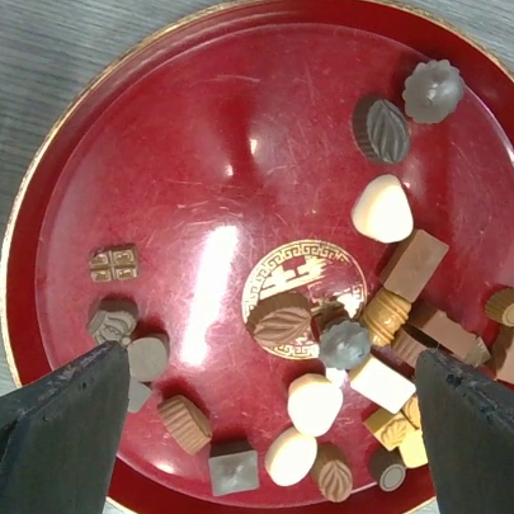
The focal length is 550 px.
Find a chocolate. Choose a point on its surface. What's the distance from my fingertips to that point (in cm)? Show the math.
Where the fingertips would meet: at (269, 355), depth ≈ 14.9 cm
Chocolate: at (415, 259), depth ≈ 29.0 cm
Ahead = object depth - fingertip depth = 29.0 - 14.9 = 14.1 cm
Right of the fingertips ≈ 7.5 cm
Down from the fingertips ≈ -3.4 cm
Total distance = √(ahead² + right² + down²) = √(14.1² + 7.5² + (-3.4)²) = 16.3 cm
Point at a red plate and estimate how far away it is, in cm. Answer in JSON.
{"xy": [198, 164], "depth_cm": 27.0}
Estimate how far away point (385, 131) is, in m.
0.27
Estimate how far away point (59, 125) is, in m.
0.23
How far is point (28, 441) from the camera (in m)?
0.09
